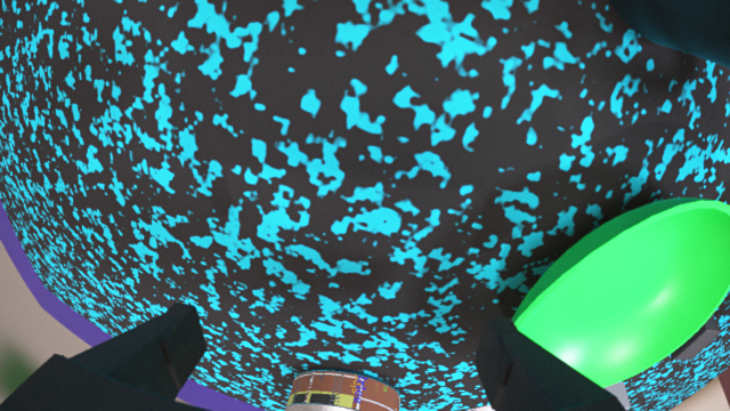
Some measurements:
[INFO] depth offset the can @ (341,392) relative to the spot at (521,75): 4 inches.
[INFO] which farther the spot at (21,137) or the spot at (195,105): The spot at (21,137).
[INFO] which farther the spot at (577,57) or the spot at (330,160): The spot at (330,160).
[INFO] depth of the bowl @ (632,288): 5 inches.
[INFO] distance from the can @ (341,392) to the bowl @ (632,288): 7 inches.
